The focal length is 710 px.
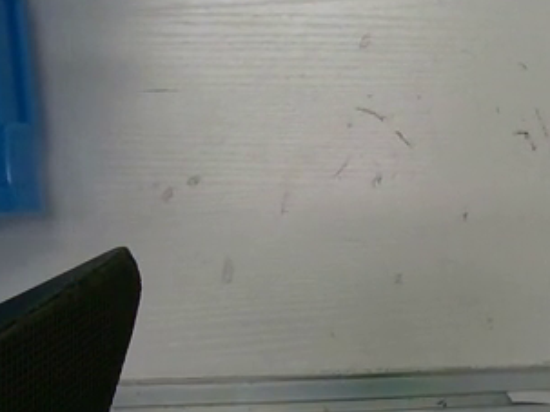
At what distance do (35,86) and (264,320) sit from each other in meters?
0.175

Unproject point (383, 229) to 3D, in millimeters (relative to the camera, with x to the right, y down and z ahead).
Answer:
(60, 13, 383)

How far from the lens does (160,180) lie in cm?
39.3

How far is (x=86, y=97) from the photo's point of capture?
0.396 m

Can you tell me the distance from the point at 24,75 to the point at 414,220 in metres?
0.213

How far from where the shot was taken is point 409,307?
38.3 centimetres

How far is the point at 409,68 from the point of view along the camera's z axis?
38.1 centimetres

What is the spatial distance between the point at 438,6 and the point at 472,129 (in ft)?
0.231

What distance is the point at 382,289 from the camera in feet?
1.259

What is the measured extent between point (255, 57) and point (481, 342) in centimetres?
19.8

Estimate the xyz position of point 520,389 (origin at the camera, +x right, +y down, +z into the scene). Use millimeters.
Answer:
(135, 101, 380)

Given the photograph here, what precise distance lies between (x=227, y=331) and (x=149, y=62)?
15.0 cm

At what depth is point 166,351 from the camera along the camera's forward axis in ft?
1.295

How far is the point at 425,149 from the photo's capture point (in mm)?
380

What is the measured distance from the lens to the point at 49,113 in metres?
0.398

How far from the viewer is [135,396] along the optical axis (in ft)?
1.301

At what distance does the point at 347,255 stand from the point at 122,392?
0.141 m

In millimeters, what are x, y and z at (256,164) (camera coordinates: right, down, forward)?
(-9, -23, 389)
